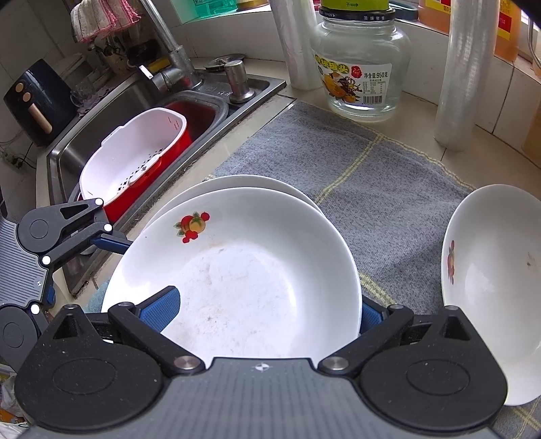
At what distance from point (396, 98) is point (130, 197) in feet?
1.160

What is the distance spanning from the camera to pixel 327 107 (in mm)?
283

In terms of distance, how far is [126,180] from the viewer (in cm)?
43.3

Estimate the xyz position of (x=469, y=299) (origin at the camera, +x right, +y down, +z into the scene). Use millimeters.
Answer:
(160, 52, 140)

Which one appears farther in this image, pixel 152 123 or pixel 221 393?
pixel 152 123

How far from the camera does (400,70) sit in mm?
194

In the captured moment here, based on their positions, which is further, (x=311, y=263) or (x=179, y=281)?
(x=179, y=281)

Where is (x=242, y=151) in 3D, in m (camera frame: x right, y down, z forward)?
(-0.023, -0.092, 0.277)

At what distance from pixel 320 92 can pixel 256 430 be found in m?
0.362

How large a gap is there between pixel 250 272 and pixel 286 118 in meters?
0.211

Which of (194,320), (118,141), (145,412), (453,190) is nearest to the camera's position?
(145,412)

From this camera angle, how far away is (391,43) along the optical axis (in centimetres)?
17.0

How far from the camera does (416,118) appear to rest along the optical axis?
0.800 ft

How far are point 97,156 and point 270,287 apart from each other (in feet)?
1.406

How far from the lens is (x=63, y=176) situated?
0.493 metres

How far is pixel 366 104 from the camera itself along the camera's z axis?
236 millimetres

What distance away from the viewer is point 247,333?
5.78 inches

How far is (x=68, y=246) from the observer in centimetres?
15.2

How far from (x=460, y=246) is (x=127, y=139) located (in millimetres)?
525

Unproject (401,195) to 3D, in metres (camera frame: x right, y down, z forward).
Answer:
(0.126, -0.033, 0.200)

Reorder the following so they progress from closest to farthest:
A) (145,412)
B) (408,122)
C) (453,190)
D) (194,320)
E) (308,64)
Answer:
(145,412) < (194,320) < (453,190) < (408,122) < (308,64)

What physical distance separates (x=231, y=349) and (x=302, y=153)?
0.647ft
